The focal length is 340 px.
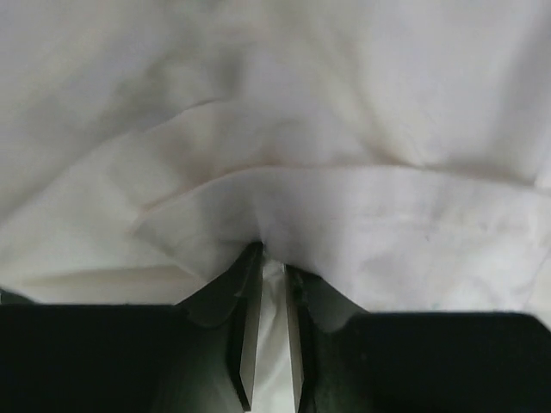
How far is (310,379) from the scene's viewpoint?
0.06m

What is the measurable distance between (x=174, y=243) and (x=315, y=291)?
73mm

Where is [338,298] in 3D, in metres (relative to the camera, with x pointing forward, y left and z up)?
(0.085, -0.016, -0.023)

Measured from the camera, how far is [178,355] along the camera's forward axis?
0.132ft

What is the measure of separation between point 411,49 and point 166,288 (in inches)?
5.43

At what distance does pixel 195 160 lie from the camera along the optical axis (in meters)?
0.13

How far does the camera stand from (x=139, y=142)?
124 millimetres

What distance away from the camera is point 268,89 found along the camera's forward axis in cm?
11.8

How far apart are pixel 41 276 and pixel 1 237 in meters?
0.02

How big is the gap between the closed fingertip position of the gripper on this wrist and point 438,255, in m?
0.08

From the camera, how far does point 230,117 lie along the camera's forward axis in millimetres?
122

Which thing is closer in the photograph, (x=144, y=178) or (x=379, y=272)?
(x=144, y=178)

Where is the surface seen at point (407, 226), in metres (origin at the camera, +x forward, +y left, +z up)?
(0.149, -0.058, -0.008)

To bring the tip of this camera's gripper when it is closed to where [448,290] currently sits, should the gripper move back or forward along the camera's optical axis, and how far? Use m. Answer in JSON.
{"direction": "forward", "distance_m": 0.024}

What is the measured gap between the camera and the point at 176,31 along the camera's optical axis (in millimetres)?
108

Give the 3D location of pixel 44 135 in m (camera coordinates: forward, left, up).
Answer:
(0.118, 0.083, 0.026)

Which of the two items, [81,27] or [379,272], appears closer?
[81,27]

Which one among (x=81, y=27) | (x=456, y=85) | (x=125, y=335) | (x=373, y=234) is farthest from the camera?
(x=373, y=234)

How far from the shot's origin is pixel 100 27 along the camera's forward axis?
4.13 inches

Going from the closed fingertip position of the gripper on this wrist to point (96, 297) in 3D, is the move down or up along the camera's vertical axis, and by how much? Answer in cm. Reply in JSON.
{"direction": "down", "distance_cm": 1.9}

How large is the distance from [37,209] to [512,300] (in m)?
0.24

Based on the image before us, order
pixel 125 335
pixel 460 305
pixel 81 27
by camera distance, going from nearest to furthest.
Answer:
pixel 125 335, pixel 81 27, pixel 460 305

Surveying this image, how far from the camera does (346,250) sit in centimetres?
15.0

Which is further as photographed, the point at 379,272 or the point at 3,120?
the point at 379,272

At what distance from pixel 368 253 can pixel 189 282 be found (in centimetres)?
8.2

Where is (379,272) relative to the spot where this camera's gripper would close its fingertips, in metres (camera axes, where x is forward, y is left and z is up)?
(0.013, -0.051, -0.011)

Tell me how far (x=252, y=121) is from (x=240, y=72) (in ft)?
0.06
